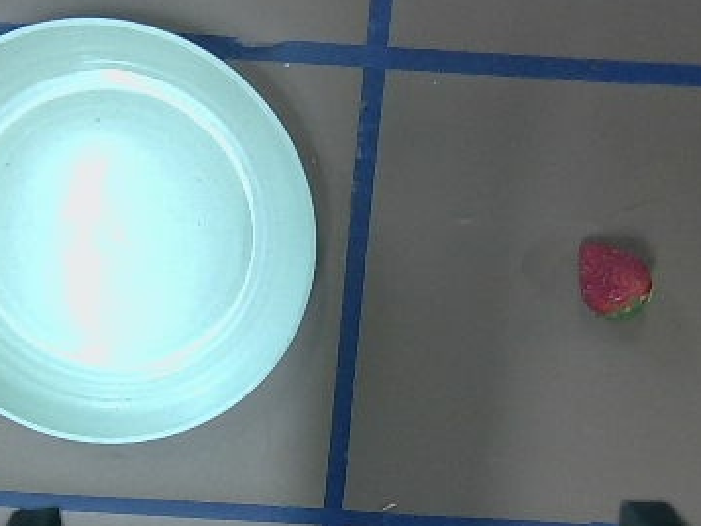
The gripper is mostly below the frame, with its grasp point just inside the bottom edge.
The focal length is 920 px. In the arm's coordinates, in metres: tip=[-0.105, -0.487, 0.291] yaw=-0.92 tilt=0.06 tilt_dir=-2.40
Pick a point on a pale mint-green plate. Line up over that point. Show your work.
Pale mint-green plate: at (103, 244)
Spot straight below the gripper: (307, 229)
Gap right in the image: about -0.096 m
Gap up in the image: about -0.009 m
Image right, in the arm's axes = (cos(yaw), sin(yaw)) = (cos(-0.92), sin(-0.92)) = (0.606, -0.796)
Image up, in the arm's axes = (-sin(yaw), cos(yaw)) = (0.796, 0.606)
Move = gap right * image right + gap up * image up = -0.096 * (0.606, -0.796) + (-0.009) * (0.796, 0.606) = (-0.065, 0.071) m
Target = tip + move = (-0.105, -0.487) + (-0.065, 0.071) = (-0.170, -0.416) m
Distance to move = sqrt((-0.065)^2 + 0.071^2) = 0.096 m
Lined up before the move (within 0.02 m)? 0.096 >= 0.02, so no
